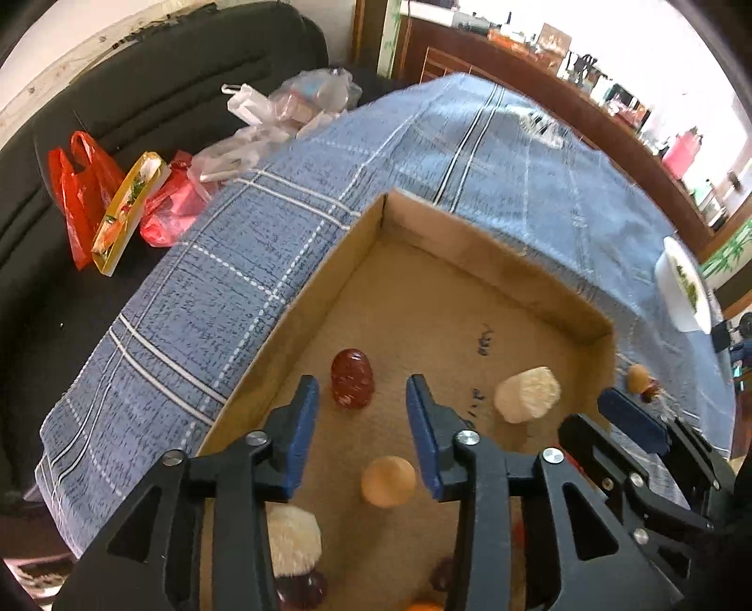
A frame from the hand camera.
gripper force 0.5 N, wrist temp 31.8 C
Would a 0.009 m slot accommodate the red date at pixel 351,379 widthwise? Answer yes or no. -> No
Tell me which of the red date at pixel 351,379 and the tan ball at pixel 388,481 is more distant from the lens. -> The red date
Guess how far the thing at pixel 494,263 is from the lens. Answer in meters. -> About 0.183 m
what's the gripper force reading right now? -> The gripper force is reading 0.5 N.
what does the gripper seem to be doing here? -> picking items from a shallow box
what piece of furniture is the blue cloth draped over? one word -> table
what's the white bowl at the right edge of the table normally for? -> holding food
